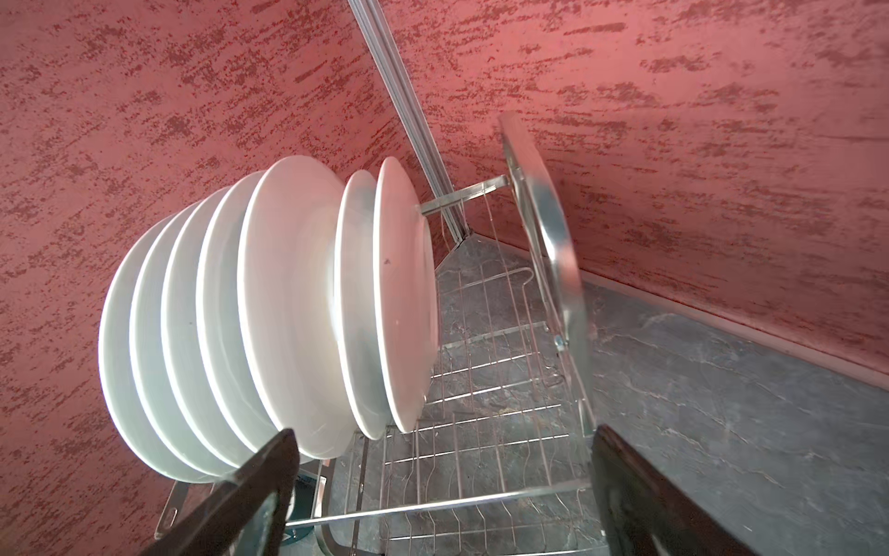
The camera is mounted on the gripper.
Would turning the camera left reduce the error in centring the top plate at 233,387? yes
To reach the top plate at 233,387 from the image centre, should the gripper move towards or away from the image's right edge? away from
